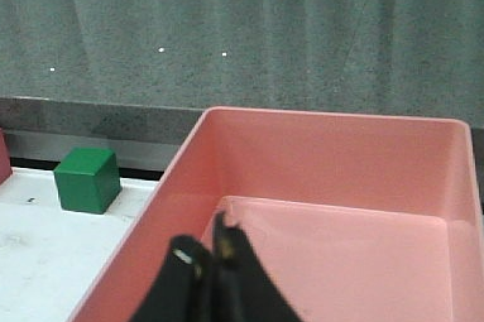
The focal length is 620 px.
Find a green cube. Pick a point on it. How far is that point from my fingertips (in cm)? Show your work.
Where the fingertips would meet: at (214, 281), depth ≈ 11.7 cm
Green cube: at (89, 181), depth ≈ 62.5 cm
Forward = object depth − fingertip depth = 62.5 − 11.7 = 50.8 cm
Right of the fingertips ≈ -11.3 cm
Down from the fingertips ≈ 3.9 cm
Total distance = √(forward² + right² + down²) = √(50.8² + (-11.3)² + 3.9²) = 52.2 cm
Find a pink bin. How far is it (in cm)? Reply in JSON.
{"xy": [355, 206], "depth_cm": 60.5}
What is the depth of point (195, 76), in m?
0.709
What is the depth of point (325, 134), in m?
0.580
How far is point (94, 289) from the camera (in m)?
0.396
